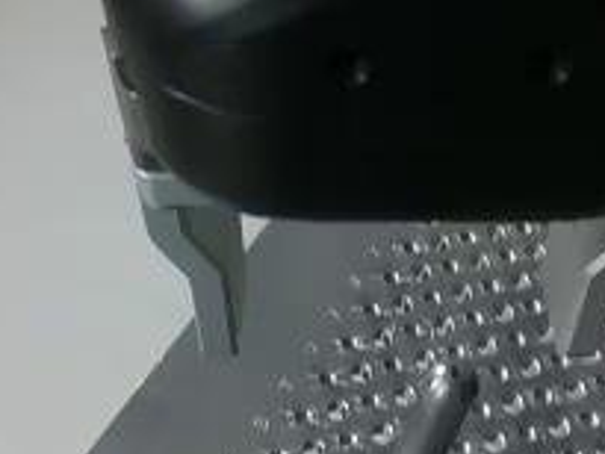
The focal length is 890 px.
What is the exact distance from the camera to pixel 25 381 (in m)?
0.352

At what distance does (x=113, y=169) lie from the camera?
424 millimetres

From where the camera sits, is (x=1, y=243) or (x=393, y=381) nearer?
(x=393, y=381)

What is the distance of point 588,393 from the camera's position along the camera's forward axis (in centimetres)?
36.4

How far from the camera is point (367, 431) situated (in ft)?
1.135

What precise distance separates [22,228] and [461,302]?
0.641 feet

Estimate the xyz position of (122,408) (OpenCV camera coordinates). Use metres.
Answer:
(-0.069, 0.070, 0.345)

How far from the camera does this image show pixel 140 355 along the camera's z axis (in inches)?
14.26

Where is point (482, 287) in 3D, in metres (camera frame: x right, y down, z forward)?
(0.080, 0.027, 0.395)

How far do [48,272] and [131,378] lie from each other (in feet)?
0.210

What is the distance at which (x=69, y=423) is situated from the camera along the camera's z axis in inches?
13.46

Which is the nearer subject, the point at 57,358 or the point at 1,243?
the point at 57,358

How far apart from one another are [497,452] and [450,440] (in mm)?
155

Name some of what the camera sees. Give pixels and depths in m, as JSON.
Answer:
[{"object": "slim upright post", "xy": [423, 440], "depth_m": 0.202}]

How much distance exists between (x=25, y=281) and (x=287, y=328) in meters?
0.112

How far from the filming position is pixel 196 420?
1.127ft

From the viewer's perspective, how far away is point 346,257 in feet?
1.306

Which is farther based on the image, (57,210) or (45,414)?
(57,210)
